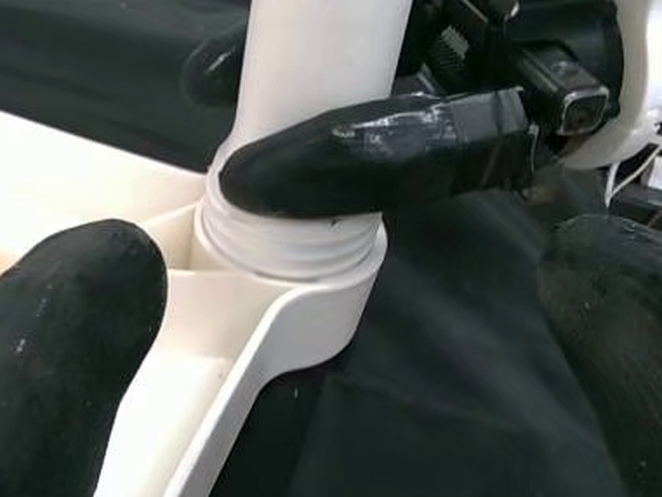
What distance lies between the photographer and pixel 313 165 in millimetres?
164

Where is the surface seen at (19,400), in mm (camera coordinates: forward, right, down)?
(61, -27, 13)

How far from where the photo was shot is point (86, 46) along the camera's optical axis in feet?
1.174

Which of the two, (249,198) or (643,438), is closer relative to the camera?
(643,438)

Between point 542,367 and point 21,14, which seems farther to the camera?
point 21,14

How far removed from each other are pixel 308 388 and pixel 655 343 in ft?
0.478

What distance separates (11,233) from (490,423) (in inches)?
6.21

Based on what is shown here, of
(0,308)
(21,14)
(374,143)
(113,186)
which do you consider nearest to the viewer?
(0,308)

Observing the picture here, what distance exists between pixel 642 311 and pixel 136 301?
0.059 metres

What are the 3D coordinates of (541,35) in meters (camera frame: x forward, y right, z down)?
(0.176, 0.053, -0.053)

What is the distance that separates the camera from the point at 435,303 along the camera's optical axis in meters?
0.252

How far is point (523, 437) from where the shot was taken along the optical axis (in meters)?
0.215

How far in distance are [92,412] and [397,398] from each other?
0.503 ft

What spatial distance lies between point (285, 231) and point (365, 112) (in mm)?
39

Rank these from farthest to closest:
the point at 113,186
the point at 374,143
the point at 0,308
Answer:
the point at 113,186
the point at 374,143
the point at 0,308

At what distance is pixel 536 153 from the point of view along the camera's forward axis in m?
0.178

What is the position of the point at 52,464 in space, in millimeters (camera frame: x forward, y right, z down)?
(62, -25, 19)

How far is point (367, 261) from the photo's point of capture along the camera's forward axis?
20.4 centimetres

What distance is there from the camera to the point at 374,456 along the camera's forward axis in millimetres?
199

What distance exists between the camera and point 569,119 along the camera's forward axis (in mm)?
168

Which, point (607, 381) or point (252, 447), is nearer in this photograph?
point (607, 381)

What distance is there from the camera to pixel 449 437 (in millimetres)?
209

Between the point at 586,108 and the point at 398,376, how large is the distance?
0.099m
